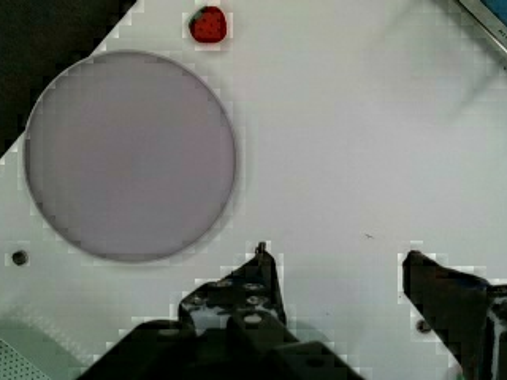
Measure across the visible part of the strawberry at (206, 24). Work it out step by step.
Real size ≈ 4.1 cm
Endpoints: (189, 24), (225, 24)
Size in the image = 225 - 189 = 36 px
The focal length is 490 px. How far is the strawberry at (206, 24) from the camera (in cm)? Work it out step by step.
Depth = focal length * real size / size in the image = 490 * 4.1 / 36 = 55.8 cm
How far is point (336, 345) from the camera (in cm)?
55.9
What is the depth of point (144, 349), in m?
0.099
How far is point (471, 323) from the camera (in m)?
0.132
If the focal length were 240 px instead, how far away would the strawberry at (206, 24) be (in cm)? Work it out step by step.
Depth = focal length * real size / size in the image = 240 * 4.1 / 36 = 27.3 cm
